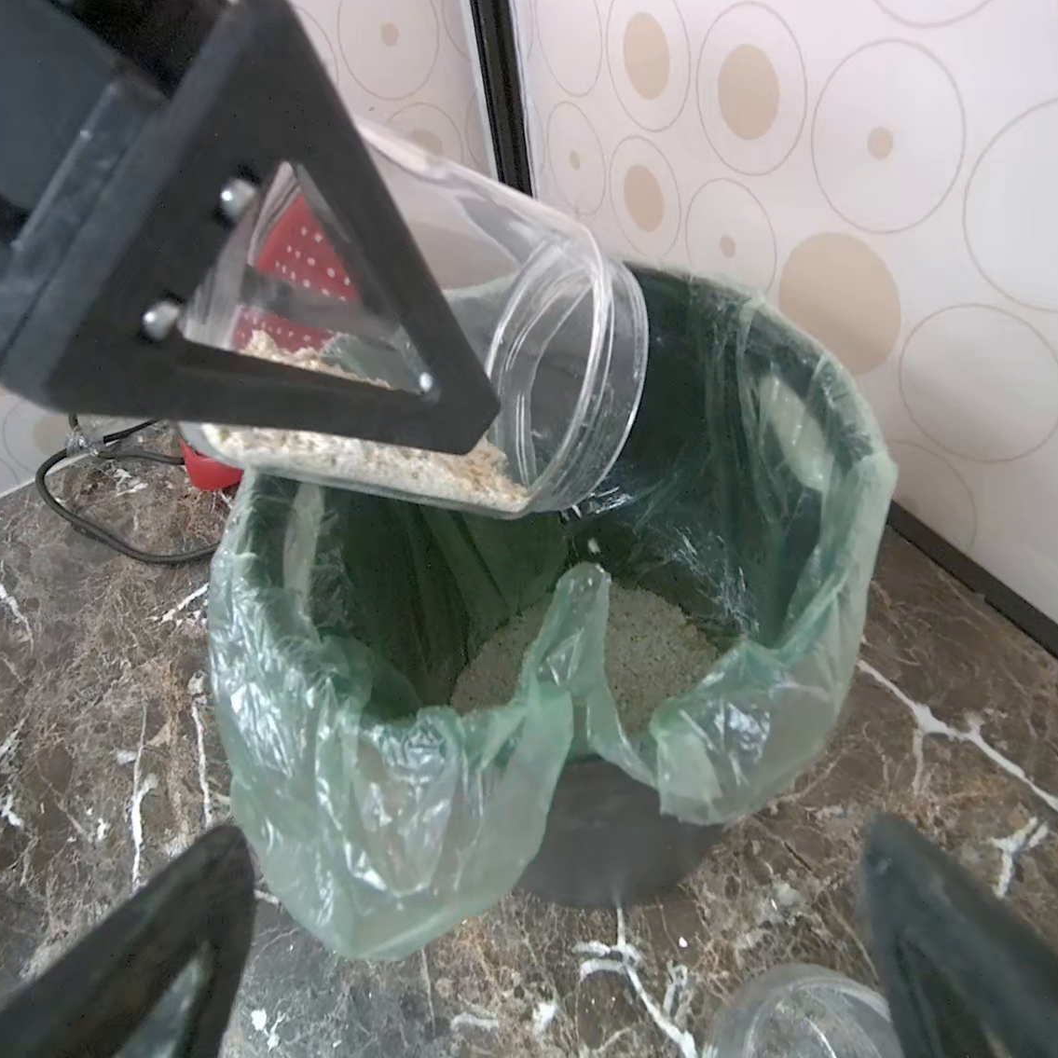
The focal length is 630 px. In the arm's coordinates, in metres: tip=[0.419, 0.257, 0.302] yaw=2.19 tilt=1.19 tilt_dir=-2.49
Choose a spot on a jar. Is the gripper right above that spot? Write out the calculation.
Jar: pixel (548, 306)
Going straight down, the gripper lands at: (603, 1014)
Gap right in the picture ≈ -0.002 m
Gap up in the picture ≈ 0.109 m
Picture right, in the arm's axes = (cos(yaw), sin(yaw)) = (cos(2.19), sin(2.19)) = (-0.580, 0.814)
Picture up, in the arm's axes = (-sin(yaw), cos(yaw)) = (-0.814, -0.580)
Move = gap right × picture right + gap up × picture up = -0.002 × (-0.580, 0.814) + 0.109 × (-0.814, -0.580) = (-0.088, -0.065) m
New position = tip + move = (0.419, 0.257) + (-0.088, -0.065) = (0.331, 0.192) m
Distance to move = √((-0.088)² + (-0.065)²) = 0.109 m
Lined up (within 0.02 m)? 0.109 ≥ 0.02, so no
